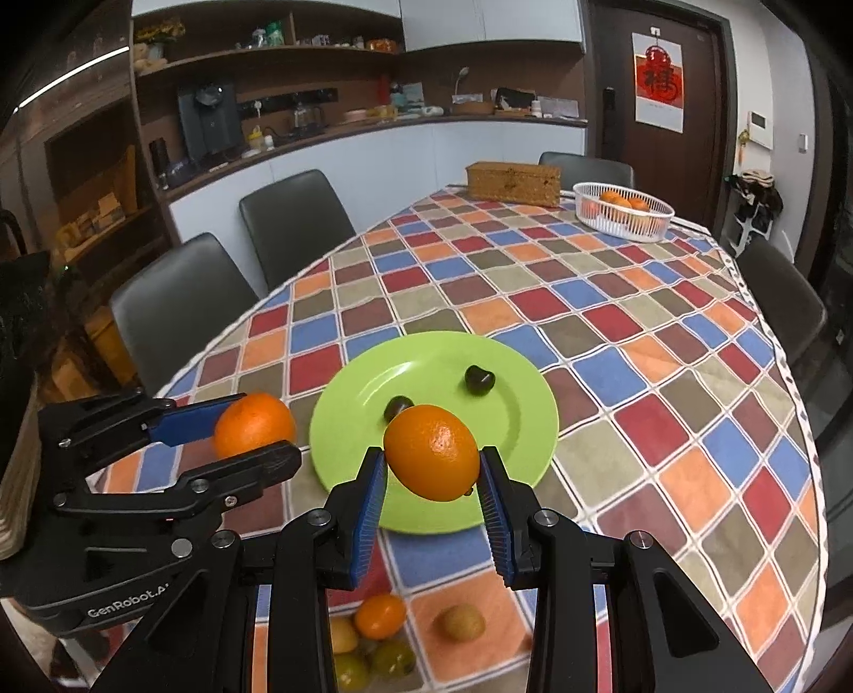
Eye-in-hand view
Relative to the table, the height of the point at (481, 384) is 0.020 meters.
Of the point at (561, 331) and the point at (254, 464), the point at (254, 464) is higher.
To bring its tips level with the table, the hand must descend 0.128 meters.
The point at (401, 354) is 0.016 meters above the table.
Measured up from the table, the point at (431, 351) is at 0.016 meters.
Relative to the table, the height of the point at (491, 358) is 0.017 meters.
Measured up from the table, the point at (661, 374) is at 0.000 meters.
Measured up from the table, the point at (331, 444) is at 0.016 meters.
